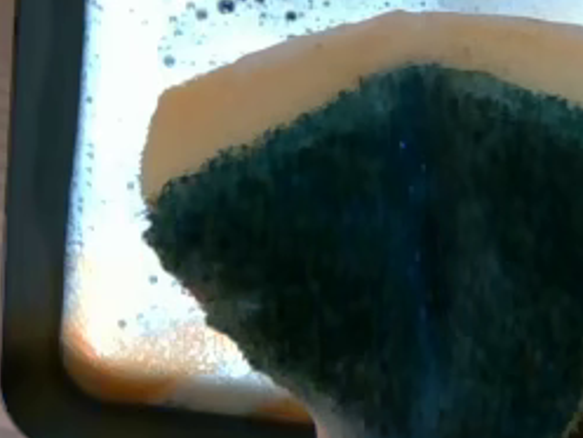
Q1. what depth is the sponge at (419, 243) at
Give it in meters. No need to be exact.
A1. 0.07

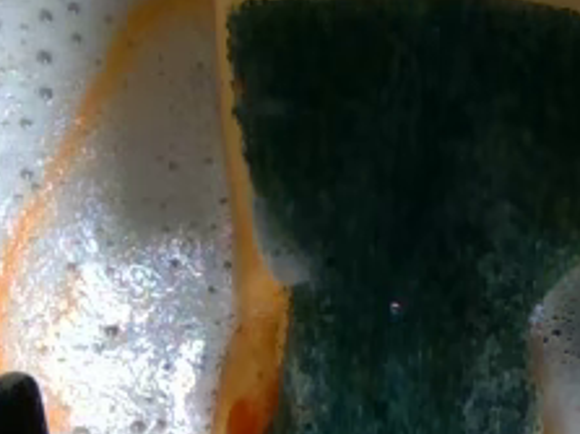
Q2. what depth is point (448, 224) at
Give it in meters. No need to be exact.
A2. 0.10

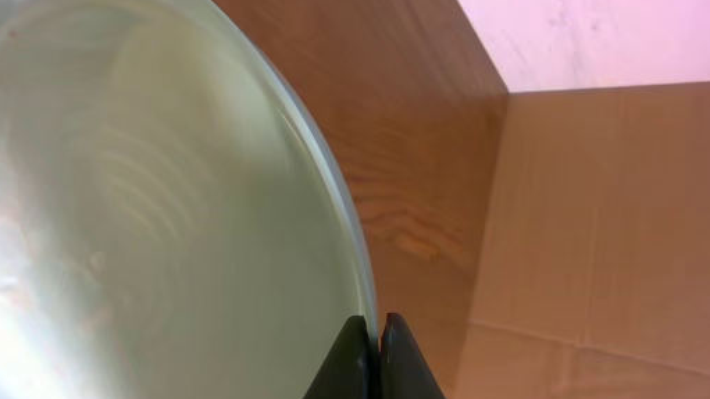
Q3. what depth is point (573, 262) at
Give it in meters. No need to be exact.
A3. 0.68

